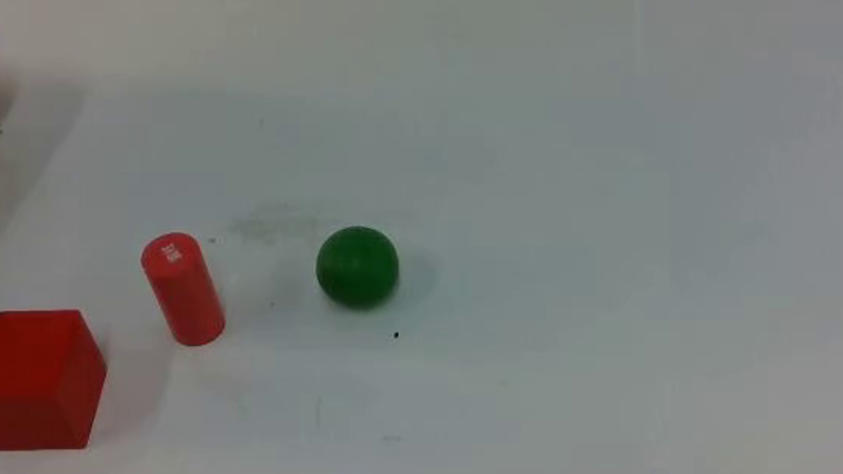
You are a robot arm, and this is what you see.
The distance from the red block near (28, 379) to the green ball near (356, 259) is 16.5cm.
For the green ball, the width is 4.2cm.
